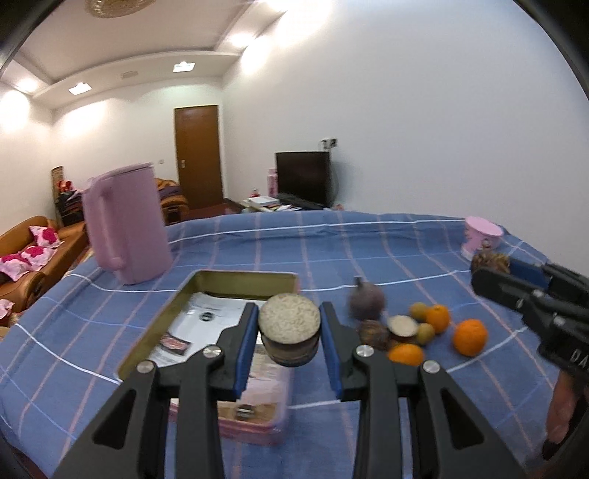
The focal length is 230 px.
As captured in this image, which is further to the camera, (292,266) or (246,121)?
(246,121)

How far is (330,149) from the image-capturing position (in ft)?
5.52

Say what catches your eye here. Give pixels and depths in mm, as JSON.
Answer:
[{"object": "cut half fruit", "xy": [289, 319], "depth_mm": 108}, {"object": "blue checked cloth", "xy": [295, 240], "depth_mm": 454}]

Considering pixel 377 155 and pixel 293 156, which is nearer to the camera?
pixel 377 155

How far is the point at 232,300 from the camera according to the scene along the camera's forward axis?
1.010 ft

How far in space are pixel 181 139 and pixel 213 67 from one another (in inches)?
59.62

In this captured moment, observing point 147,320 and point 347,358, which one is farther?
point 147,320

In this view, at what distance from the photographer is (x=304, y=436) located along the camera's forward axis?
0.14m

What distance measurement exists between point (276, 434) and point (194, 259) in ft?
1.24

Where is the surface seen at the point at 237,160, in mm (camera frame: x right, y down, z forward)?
(-854, -1538, 3487)

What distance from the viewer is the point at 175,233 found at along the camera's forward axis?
47.7 cm

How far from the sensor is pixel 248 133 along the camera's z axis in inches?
114.66

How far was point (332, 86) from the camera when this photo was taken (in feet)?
4.65

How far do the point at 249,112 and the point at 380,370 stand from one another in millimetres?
3398

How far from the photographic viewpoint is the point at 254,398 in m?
0.17

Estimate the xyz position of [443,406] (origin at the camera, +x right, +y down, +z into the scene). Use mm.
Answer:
(48, 47, 44)

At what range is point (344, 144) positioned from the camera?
154.4 cm

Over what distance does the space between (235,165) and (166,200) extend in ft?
4.49
